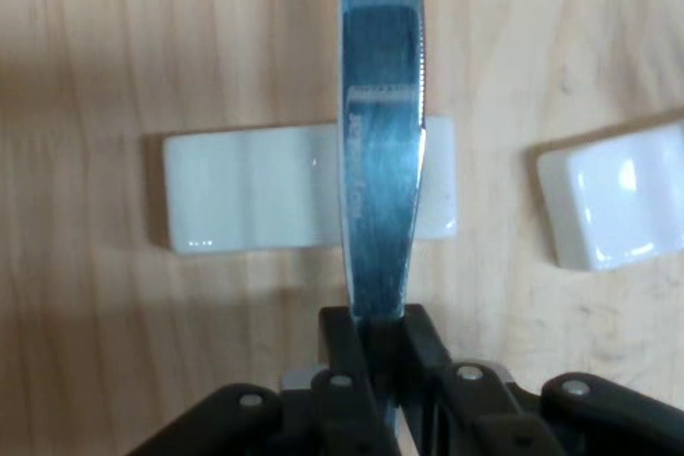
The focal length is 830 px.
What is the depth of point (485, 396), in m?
0.143
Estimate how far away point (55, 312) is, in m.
0.229
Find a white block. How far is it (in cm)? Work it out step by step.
Position in the image: (611, 191)
Edge pixels: (608, 139), (636, 262)
Apparent span = √((636 - 608)² + (262 - 139)²) = 126 px
True span ≈ 3.1 cm
Distance = focal length · true span / apparent span = 830 · 3.1 / 126 = 20.4 cm
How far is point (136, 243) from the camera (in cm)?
22.7
